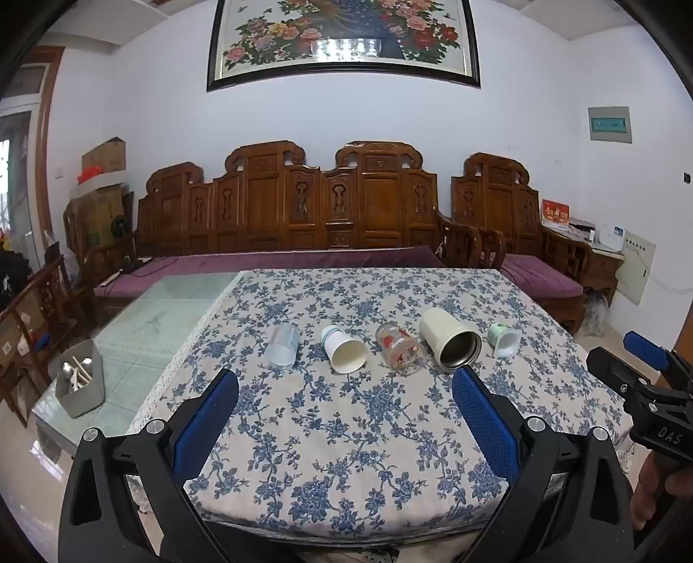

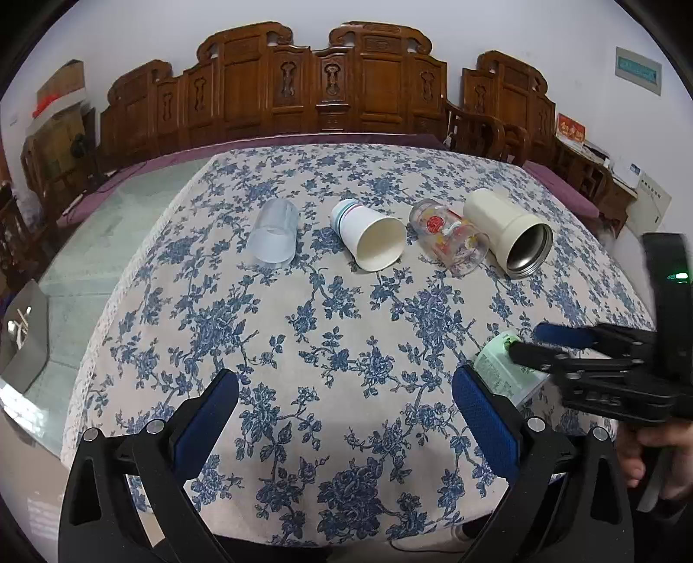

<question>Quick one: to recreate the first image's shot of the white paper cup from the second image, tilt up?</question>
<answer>Yes</answer>
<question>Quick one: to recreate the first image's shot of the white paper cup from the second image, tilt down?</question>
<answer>No</answer>
